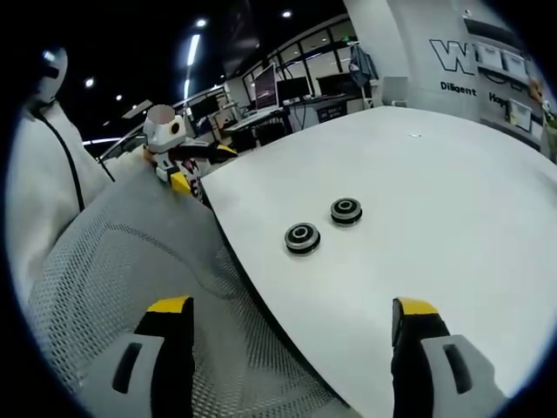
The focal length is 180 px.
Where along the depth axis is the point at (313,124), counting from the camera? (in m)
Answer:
2.087 m
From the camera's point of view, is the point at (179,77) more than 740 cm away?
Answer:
nope
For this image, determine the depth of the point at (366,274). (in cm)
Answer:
17.2 cm
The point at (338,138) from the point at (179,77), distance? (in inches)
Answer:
191.4 in
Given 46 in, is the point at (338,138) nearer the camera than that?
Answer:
yep
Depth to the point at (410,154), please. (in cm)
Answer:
34.3 cm
